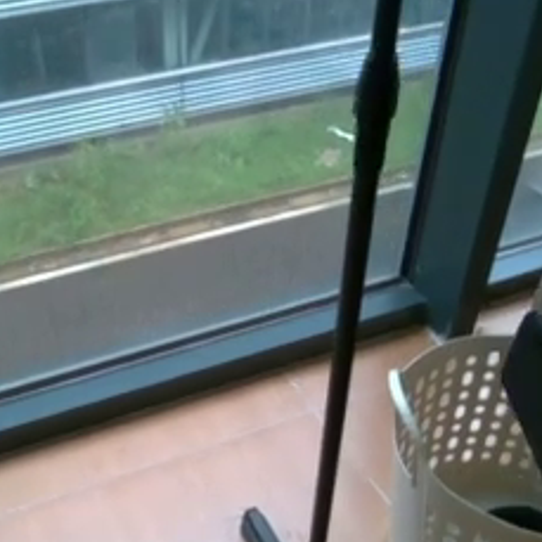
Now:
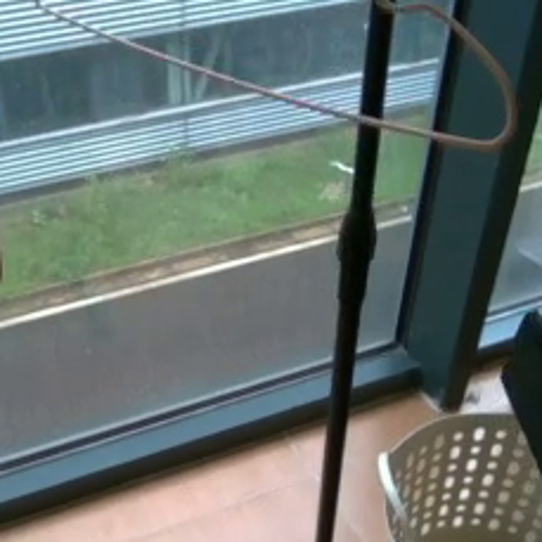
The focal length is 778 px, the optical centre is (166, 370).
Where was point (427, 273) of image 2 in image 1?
[435, 201]
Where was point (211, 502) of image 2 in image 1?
[206, 439]
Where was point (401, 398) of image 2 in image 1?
[405, 335]
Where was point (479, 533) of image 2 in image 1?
[490, 467]
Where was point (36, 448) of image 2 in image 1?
[21, 380]
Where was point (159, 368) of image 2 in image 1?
[152, 296]
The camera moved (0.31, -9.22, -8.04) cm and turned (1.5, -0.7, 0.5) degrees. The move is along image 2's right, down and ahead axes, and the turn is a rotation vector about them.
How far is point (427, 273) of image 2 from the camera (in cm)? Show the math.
Same point in image 1: (435, 201)
Lens distortion: small
Corrected for the turn = (435, 201) rotated by (-1.5, 0.7, -0.5) degrees = (443, 219)
Disparity in y = 219 - 273 = -54 px
Pixels from centre = 219 - 370 = -151 px
Depth = (focal length * move down - pixels from centre * move ahead) / disparity = (778 * (-9.22) - (-151) * (-8.04)) / (-54) = (-7173.16 - 1214.04) / (-54) = -8387.2 / (-54) = 155.3 cm
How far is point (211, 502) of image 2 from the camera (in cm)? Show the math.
Same point in image 1: (206, 439)
Lens distortion: small
Corrected for the turn = (206, 439) rotated by (-1.5, 0.7, -0.5) degrees = (216, 459)
Disparity in y = 459 - 502 = -43 px
Pixels from centre = 459 - 370 = 89 px
Depth = (focal length * move down - pixels from centre * move ahead) / disparity = (778 * (-9.22) - 89 * (-8.04)) / (-43) = (-7173.16 - (-715.56)) / (-43) = -6457.6 / (-43) = 150.2 cm
